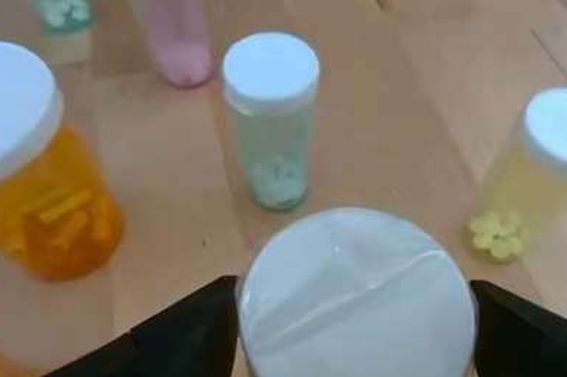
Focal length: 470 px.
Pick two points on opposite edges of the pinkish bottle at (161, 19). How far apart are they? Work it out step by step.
Physical size ≈ 2.4 cm
Edges: (139, 23), (201, 12)
Apparent size = √((201 − 139)² + (23 − 12)²) = 63 px
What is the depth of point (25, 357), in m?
0.150
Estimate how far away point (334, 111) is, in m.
0.208
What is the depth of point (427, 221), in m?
0.181
